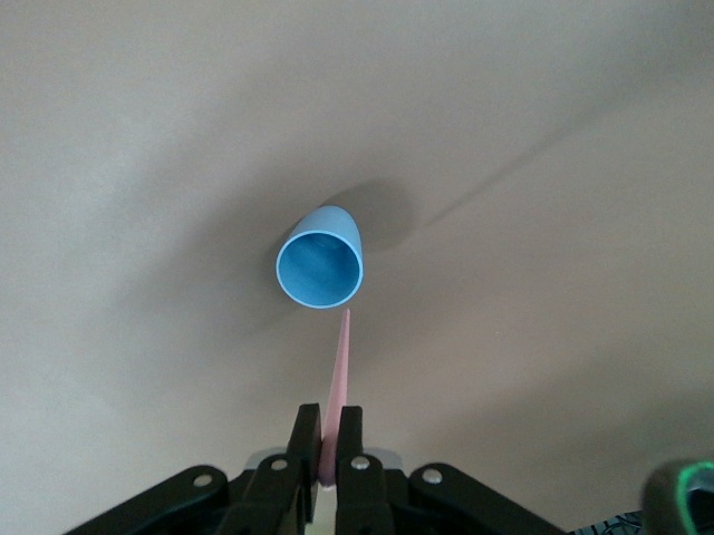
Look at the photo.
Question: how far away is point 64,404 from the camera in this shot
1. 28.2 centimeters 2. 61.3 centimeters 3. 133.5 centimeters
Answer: 2

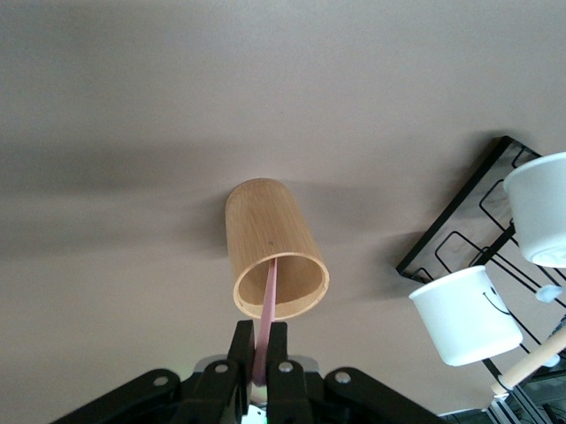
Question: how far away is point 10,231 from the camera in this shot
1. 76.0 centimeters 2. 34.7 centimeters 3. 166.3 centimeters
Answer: 2

